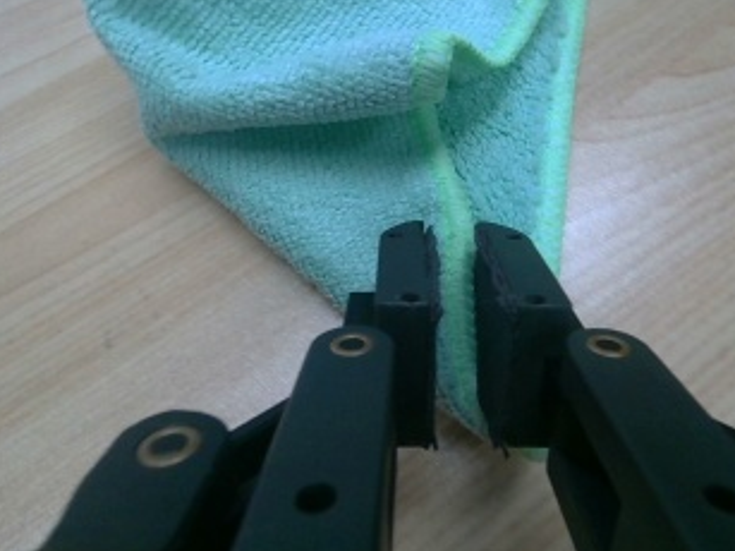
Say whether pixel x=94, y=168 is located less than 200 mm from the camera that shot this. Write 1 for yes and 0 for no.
1

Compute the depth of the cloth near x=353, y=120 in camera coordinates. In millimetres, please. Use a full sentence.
The cloth near x=353, y=120 has a depth from the camera of 110 mm.

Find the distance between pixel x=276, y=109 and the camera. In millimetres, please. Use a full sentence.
Along the camera's viewing axis, pixel x=276, y=109 is 103 mm out.

